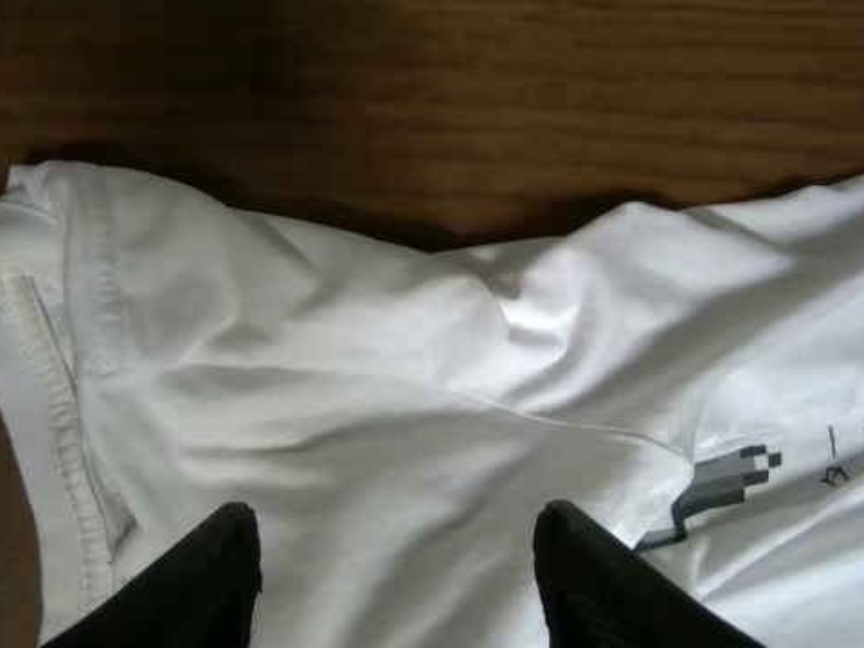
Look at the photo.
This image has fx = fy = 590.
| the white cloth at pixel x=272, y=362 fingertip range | 11.0 centimetres |
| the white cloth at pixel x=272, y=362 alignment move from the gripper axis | left: 4.1 centimetres / down: 2.5 centimetres |
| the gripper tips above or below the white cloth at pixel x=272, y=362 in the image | below |
